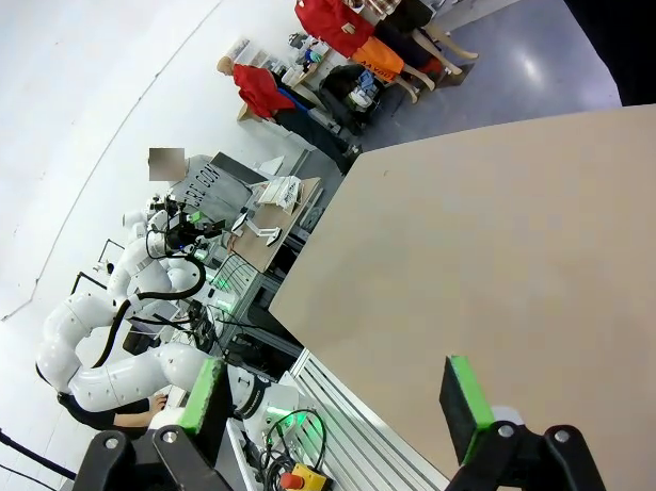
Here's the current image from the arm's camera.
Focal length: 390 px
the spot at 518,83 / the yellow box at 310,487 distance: 2.57 m
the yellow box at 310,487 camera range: 0.72 m
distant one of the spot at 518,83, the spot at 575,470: the spot at 518,83
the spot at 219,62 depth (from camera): 4.08 m
